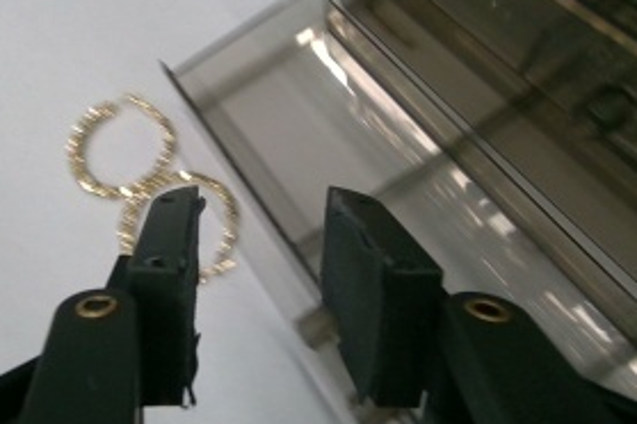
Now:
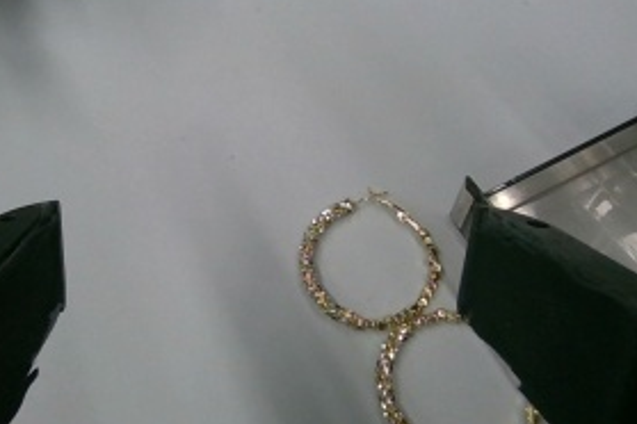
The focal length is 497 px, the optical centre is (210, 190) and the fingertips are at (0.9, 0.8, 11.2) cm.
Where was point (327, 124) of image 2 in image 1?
[98, 48]
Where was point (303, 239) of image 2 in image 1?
[74, 138]
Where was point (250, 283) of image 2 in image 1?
[34, 178]
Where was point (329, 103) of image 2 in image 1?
[100, 32]
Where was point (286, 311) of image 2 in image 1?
[60, 194]
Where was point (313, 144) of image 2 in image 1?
[86, 65]
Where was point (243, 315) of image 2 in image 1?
[28, 203]
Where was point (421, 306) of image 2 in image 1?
[157, 170]
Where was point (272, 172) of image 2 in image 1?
[54, 90]
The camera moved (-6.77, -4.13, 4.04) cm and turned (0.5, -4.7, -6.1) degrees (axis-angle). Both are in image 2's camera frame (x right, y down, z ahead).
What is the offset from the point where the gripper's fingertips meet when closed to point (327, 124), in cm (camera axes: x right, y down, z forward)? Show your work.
Same point in image 1: (98, 48)
Lens distortion: small
Corrected for the turn = (98, 48) rotated by (-0.5, 4.7, 6.1) degrees = (155, 46)
Parallax in x = 155 - 327 = -172 px
Pixels from centre = 155 - 210 = -55 px
Depth = (focal length × move right - pixels from centre × move ahead) / parallax = (497 × (-6.77) - (-55) × 4.04) / (-172) = (-3364.69 - (-222.2)) / (-172) = -3142.49 / (-172) = 18.3 cm
Right of the camera = (x - centre x) × depth / focal length = (327 - 210) × 18.3 / 497 = 4.3 cm
Down from the camera = (y - centre y) × depth / focal length = (124 - 190) × 18.3 / 497 = -2.4 cm
Offset = (right, down, depth) - fingertips = (4.3, -2.4, 18.3) - (0.9, 0.8, 11.2) = (3.4, -3.2, 7.1) cm
If I closed now, would that point be between the fingertips? no
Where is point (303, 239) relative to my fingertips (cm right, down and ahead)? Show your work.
Same point in image 1: (74, 138)
Lens distortion: small
Corrected for the turn = (74, 138) rotated by (-0.5, 4.7, 6.1) degrees = (123, 132)
Parallax in x = 123 - 303 = -180 px
Pixels from centre = 123 - 210 = -87 px
Depth = (focal length × move right - pixels from centre × move ahead) / parallax = (497 × (-6.77) - (-87) × 4.04) / (-180) = (-3364.69 - (-351.48)) / (-180) = -3013.21 / (-180) = 16.7 cm
Right of the camera = (x - centre x) × depth / focal length = (303 - 210) × 16.7 / 497 = 3.1 cm
Down from the camera = (y - centre y) × depth / focal length = (239 - 190) × 16.7 / 497 = 1.6 cm
Offset = (right, down, depth) - fingertips = (3.1, 1.6, 16.7) - (0.9, 0.8, 11.2) = (2.2, 0.8, 5.5) cm
If I closed now, would that point be between the fingertips? no
